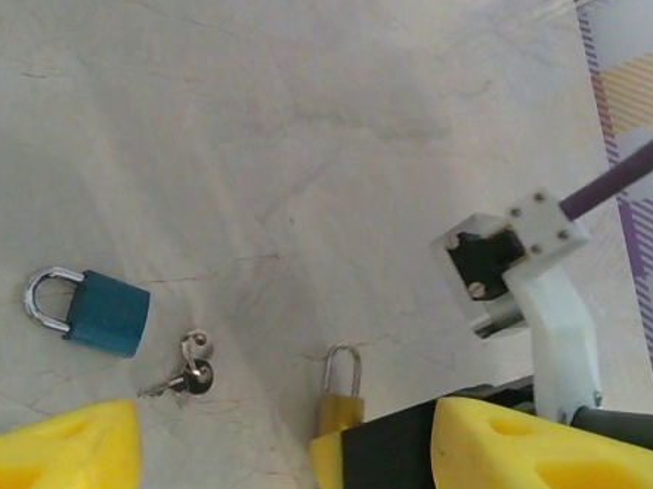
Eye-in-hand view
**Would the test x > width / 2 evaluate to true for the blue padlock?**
no

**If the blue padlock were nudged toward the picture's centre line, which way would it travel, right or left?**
right

